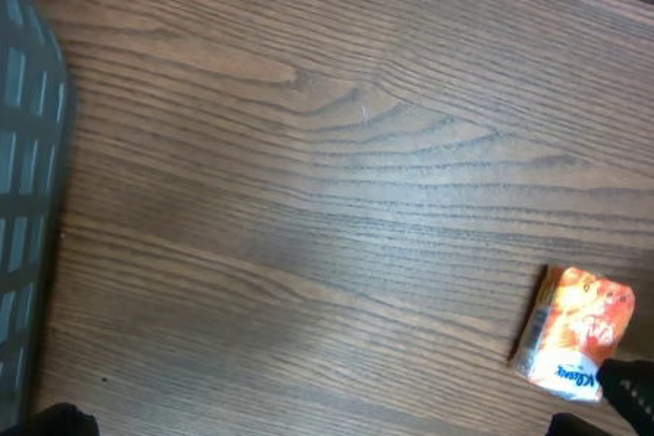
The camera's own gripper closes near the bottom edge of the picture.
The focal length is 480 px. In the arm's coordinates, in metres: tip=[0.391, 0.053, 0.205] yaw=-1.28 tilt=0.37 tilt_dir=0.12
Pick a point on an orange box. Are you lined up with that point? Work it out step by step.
Orange box: pixel (584, 306)
Spot straight below the gripper: (291, 289)
Offset right in the image: about 0.176 m
Offset up in the image: about -0.007 m
Image right, in the arm's axes = (cos(yaw), sin(yaw)) = (cos(-1.28), sin(-1.28)) = (0.287, -0.958)
Image up, in the arm's axes = (-sin(yaw), cos(yaw)) = (0.958, 0.287)
Move = offset right * image right + offset up * image up = 0.176 * (0.287, -0.958) + (-0.007) * (0.958, 0.287) = (0.044, -0.171) m
Target = tip + move = (0.391, 0.053) + (0.044, -0.171) = (0.435, -0.118) m
Distance to move = sqrt(0.044^2 + (-0.171)^2) = 0.177 m
Lined up (within 0.02 m)? 0.177 >= 0.02, so no
